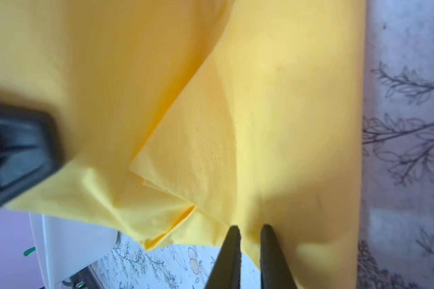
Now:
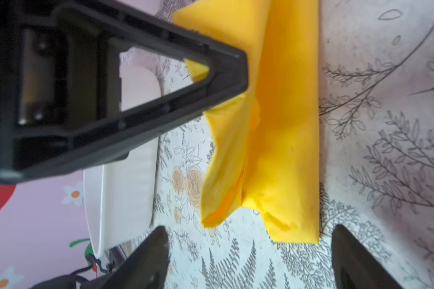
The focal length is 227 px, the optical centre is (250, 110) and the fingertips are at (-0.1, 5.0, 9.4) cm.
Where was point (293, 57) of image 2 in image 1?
[314, 49]
